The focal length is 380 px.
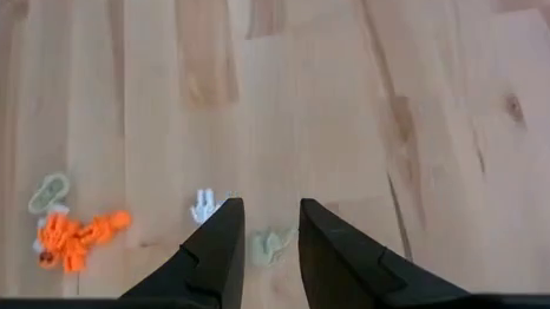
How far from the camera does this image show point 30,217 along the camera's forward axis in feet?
0.856

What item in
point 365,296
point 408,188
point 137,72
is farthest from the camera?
point 137,72

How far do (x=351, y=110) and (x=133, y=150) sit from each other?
15.4 cm

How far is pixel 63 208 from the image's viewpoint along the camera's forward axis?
0.250 meters

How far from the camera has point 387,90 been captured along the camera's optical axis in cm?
26.3

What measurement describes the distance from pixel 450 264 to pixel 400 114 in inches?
3.75

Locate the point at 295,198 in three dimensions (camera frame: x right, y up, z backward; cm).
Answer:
(1.3, -2.8, -24.8)

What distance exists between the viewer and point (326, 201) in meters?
0.246

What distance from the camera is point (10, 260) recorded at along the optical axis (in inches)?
9.96

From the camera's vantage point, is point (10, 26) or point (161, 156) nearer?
point (161, 156)

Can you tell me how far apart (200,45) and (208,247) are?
24.0 centimetres

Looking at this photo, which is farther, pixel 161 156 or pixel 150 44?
pixel 150 44

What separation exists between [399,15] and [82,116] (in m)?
0.244

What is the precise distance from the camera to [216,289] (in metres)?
0.060

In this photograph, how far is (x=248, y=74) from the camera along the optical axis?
0.277 meters

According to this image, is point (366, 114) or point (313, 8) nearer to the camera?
point (366, 114)

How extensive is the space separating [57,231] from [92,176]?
4.7cm

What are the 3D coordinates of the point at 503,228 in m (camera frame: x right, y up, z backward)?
(0.131, -0.042, -0.232)

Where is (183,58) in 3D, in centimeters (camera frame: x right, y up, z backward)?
(-6.9, 7.3, -28.6)

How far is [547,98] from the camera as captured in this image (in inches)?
9.89

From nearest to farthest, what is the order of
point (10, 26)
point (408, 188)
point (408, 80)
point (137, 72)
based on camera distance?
point (408, 188) < point (408, 80) < point (137, 72) < point (10, 26)

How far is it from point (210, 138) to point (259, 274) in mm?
96

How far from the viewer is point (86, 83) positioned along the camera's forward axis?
11.36 inches
